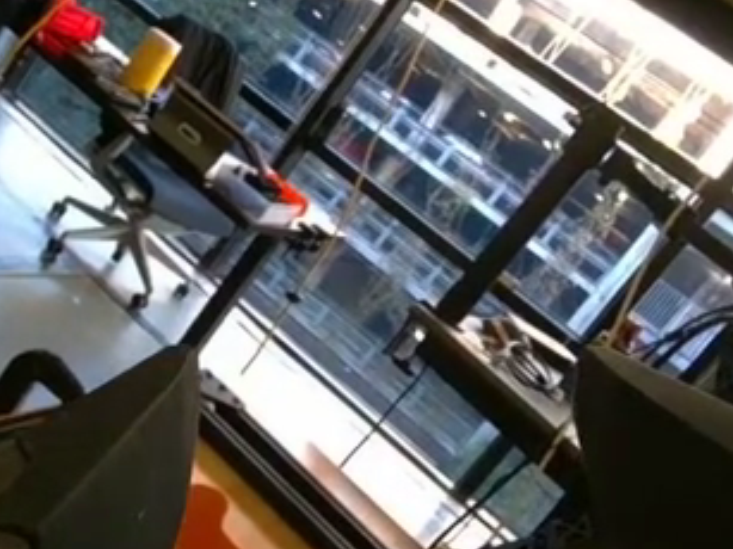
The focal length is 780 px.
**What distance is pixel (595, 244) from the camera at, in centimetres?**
Around 332.9 centimetres

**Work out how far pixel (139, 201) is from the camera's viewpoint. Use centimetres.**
Around 309.7 centimetres

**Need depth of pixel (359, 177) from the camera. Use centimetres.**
Around 363.9 centimetres

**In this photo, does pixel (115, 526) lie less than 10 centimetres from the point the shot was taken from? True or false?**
True

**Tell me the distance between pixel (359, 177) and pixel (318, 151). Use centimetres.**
Around 25.0 centimetres

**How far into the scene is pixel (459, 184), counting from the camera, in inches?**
Around 139.3 inches

